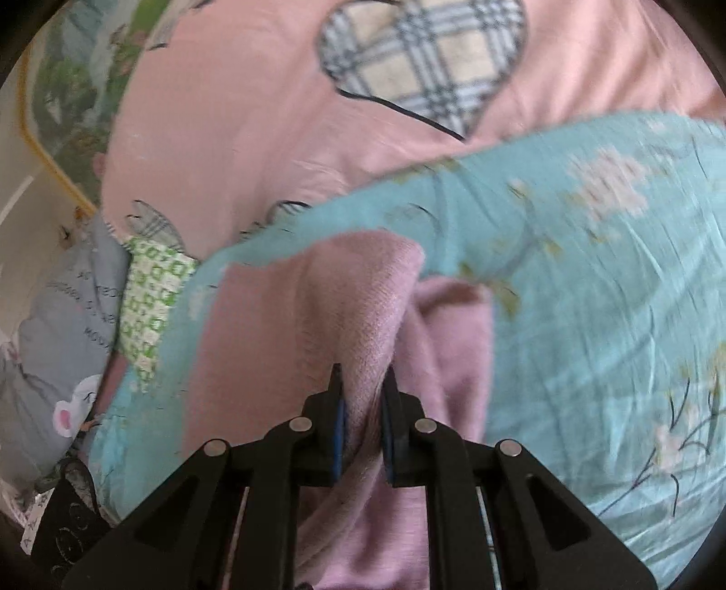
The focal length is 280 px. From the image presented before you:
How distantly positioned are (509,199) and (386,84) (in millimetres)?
151

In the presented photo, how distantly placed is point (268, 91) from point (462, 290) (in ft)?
0.874

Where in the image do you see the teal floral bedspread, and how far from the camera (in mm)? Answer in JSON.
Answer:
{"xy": [590, 272], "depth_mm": 113}

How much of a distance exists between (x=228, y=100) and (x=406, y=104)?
7.76 inches

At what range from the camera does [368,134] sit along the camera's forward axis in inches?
9.59

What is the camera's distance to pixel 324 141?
0.261 m

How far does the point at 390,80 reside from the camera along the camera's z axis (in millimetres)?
189

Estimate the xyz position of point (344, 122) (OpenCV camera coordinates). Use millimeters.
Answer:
(-17, -182, 238)

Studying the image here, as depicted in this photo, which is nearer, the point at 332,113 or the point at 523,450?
the point at 523,450

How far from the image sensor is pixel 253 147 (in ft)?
0.922

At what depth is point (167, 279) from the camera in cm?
51.2

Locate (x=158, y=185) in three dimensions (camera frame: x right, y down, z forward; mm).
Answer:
(-337, -199, 345)

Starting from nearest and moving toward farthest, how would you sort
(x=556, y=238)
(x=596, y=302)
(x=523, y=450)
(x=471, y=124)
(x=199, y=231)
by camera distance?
(x=523, y=450), (x=596, y=302), (x=556, y=238), (x=471, y=124), (x=199, y=231)

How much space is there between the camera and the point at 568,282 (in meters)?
0.122

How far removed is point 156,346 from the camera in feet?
1.643

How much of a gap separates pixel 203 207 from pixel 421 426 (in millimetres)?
460

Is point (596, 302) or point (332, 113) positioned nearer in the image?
point (596, 302)

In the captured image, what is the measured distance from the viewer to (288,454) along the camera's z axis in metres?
0.065
